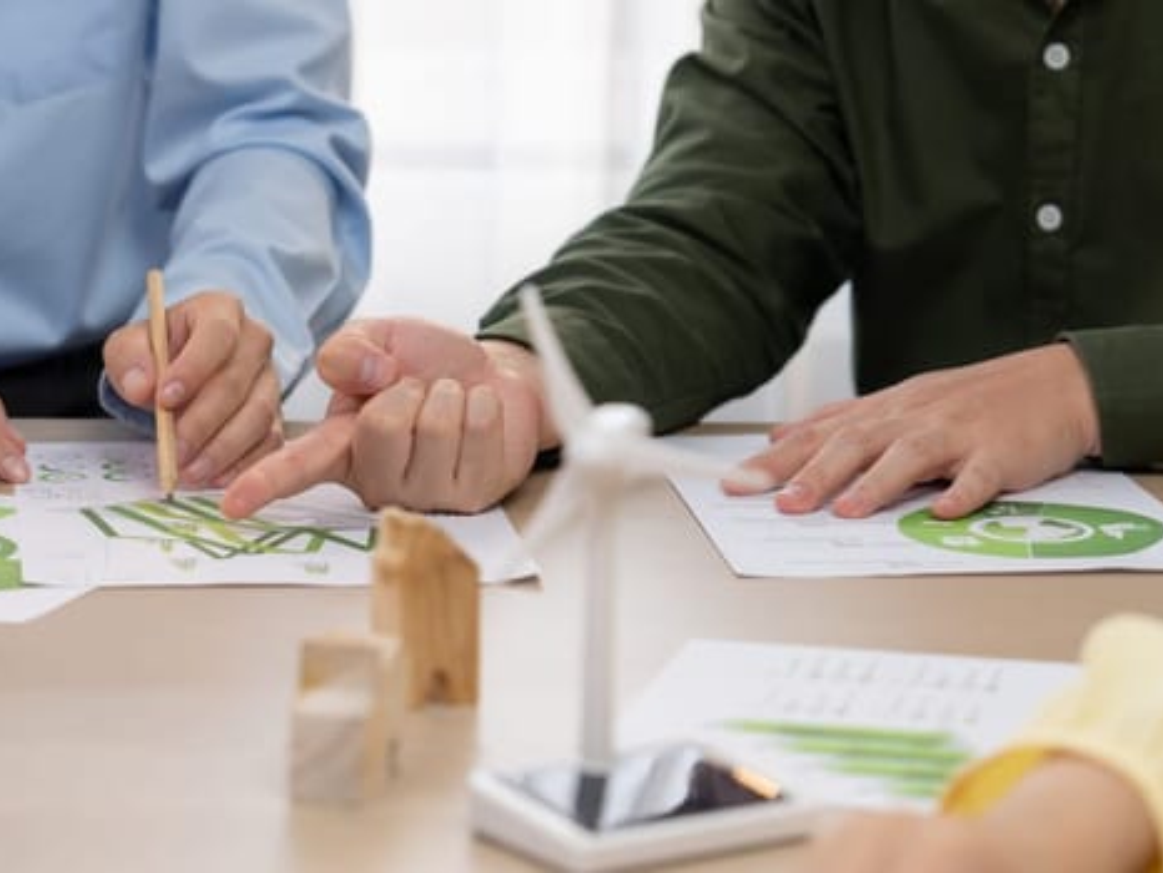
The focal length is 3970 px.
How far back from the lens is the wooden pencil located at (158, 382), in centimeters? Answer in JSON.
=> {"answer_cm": 201.0}
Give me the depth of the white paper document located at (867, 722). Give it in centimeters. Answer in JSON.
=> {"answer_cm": 158.3}
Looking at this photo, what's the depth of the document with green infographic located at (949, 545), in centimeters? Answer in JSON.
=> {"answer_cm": 187.4}
